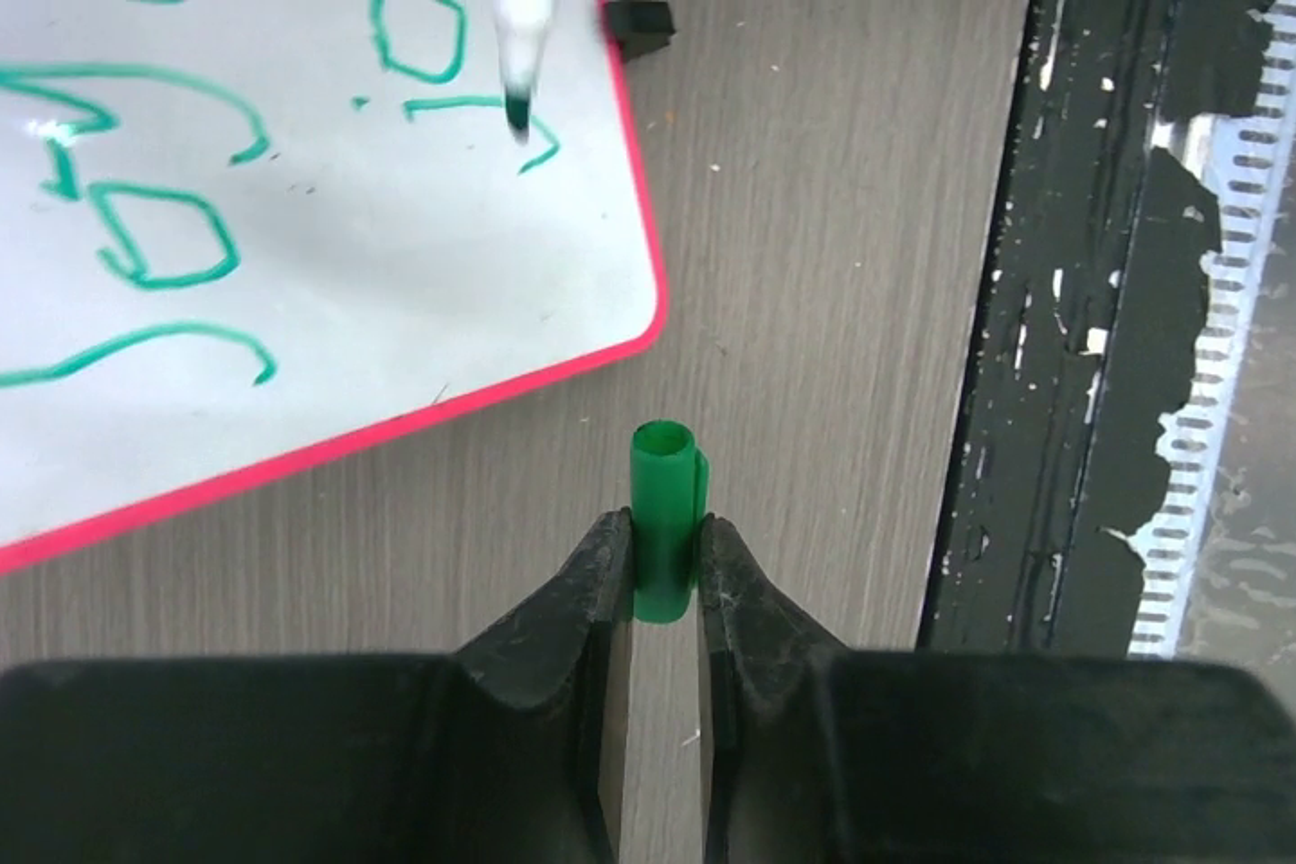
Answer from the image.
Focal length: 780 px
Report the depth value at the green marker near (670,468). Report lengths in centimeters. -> 12.8cm, roughly.
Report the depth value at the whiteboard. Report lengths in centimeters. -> 21.1cm, roughly.
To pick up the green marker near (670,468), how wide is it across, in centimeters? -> About 1.1cm.
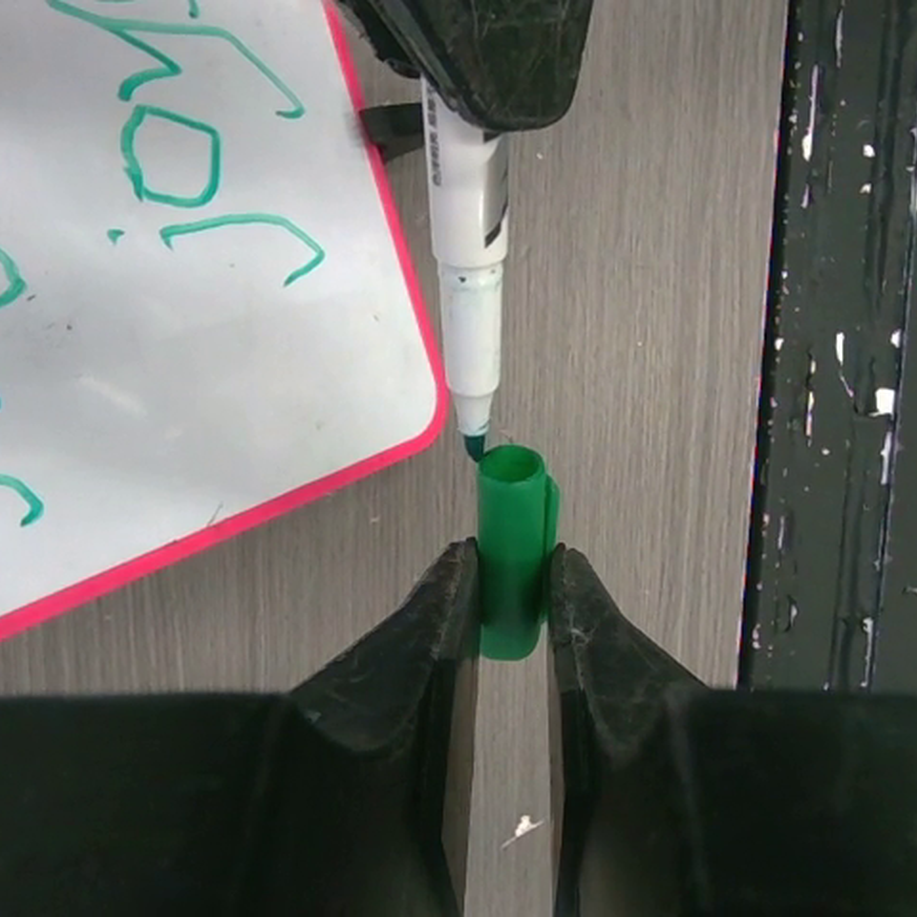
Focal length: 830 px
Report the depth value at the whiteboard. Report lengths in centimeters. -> 23.6cm, roughly.
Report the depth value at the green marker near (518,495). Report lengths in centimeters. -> 12.8cm, roughly.
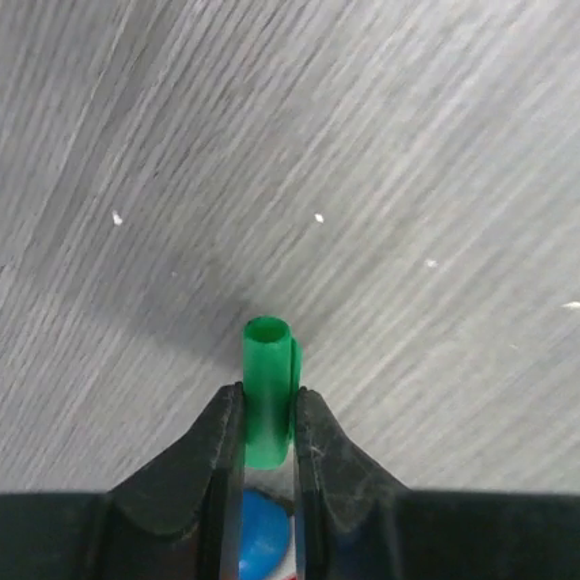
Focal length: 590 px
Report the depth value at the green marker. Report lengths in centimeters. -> 12.7cm, roughly.
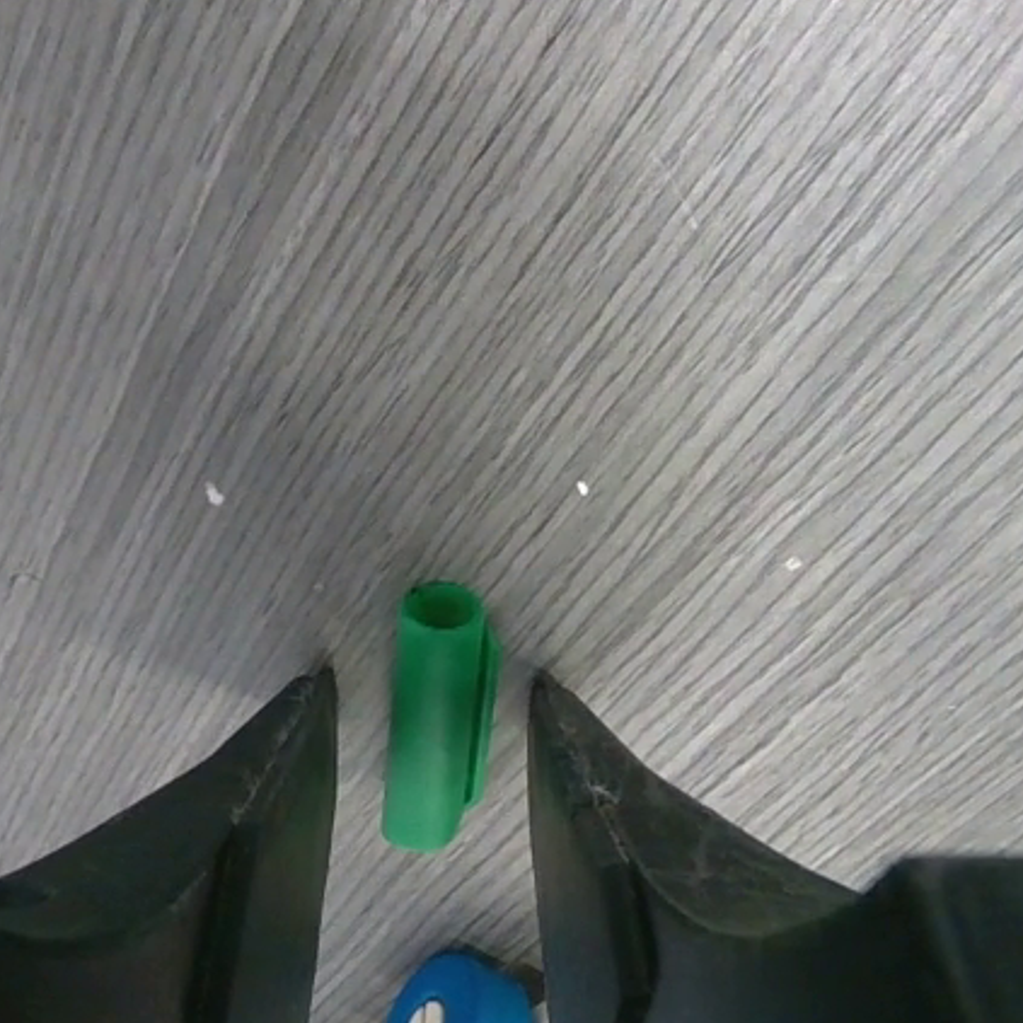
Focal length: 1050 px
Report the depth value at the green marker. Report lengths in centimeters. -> 13.5cm, roughly.
